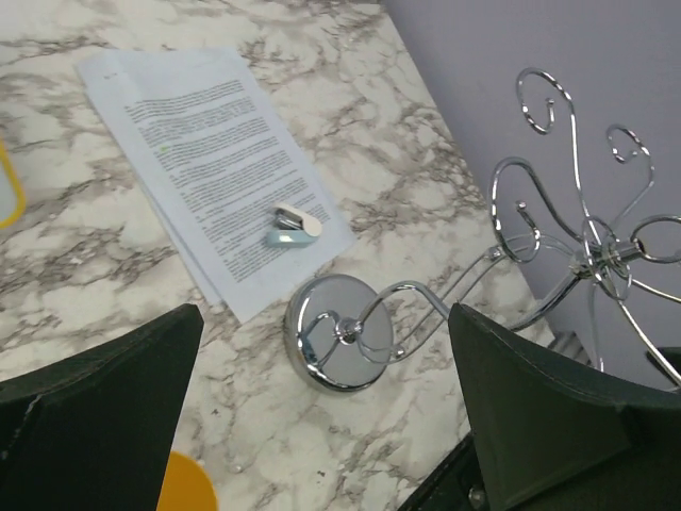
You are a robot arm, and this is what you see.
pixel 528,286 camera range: 76.7 cm
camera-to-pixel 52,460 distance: 7.3 cm
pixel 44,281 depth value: 36.7 cm
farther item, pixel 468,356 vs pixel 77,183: Pixel 77,183
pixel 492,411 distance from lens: 10.9 cm
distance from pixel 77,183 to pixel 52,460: 40.8 cm
